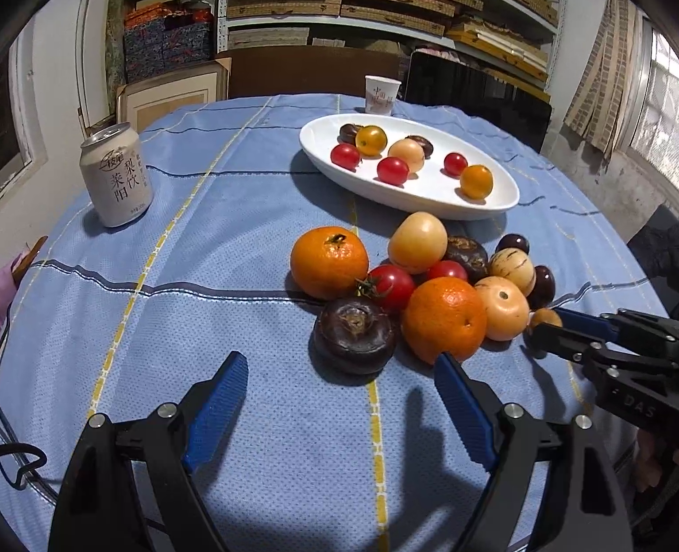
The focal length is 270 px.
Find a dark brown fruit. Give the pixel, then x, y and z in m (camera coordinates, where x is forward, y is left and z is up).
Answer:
(355, 333), at (0.129, -0.008, -0.028)

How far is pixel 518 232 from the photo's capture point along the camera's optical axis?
0.253m

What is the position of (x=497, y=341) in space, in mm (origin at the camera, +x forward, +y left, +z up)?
(155, -105, -42)

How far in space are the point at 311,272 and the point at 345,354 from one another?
4.8cm

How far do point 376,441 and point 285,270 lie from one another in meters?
0.118

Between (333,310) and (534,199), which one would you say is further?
(534,199)

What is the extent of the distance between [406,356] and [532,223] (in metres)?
0.267

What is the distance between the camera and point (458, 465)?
0.102 m

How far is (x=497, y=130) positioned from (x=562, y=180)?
25.8 cm

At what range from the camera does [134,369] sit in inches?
4.55

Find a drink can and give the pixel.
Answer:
(116, 176)

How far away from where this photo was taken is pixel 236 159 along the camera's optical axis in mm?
288

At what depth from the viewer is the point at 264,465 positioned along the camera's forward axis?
0.098 meters

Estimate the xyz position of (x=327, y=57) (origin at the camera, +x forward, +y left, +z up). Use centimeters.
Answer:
(99.1, 5.8, 104.5)

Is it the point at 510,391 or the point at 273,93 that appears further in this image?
the point at 273,93

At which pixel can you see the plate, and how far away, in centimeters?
(410,200), 19.6 centimeters

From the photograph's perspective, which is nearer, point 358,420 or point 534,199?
point 358,420

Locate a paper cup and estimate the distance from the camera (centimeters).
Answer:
(382, 96), 44.4 centimeters

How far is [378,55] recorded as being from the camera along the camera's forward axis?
999 millimetres

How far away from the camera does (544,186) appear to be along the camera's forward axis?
37.8 centimetres

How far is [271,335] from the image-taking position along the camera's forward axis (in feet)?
0.479
